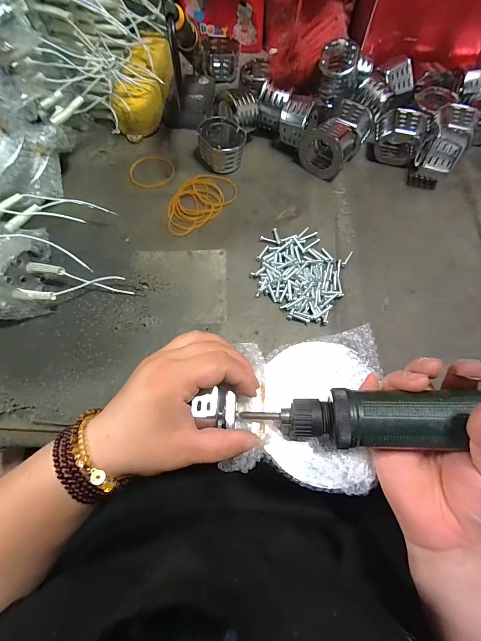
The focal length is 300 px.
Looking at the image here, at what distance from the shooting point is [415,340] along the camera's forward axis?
30.5 cm

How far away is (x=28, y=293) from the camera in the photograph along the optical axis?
0.286 meters

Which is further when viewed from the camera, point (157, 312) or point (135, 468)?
point (157, 312)

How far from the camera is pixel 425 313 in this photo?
31.7 centimetres

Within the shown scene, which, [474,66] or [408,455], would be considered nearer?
[408,455]

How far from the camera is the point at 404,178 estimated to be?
0.396m

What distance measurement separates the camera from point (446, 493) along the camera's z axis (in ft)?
0.667

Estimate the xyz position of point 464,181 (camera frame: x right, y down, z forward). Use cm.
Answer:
(29.1, -18.1, 39.4)

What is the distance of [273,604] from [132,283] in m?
0.275

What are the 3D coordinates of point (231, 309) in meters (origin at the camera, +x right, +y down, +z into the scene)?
(-0.010, -0.011, 0.311)

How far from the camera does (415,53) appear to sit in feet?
1.409

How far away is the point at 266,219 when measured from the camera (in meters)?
0.362

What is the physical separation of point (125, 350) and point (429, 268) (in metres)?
0.337

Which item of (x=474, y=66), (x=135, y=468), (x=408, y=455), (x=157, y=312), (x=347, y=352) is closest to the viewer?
(x=135, y=468)

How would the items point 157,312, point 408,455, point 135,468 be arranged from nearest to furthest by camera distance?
point 135,468, point 408,455, point 157,312

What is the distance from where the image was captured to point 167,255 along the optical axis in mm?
336

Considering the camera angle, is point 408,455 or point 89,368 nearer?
point 408,455

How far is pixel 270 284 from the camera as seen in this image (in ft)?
1.037

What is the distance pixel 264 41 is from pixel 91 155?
1.158 feet

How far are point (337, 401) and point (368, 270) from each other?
0.182 m

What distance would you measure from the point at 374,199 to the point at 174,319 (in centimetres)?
28.9

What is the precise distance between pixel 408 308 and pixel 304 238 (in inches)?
5.31

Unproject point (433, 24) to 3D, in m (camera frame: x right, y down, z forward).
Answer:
(0.274, -0.420, 0.430)
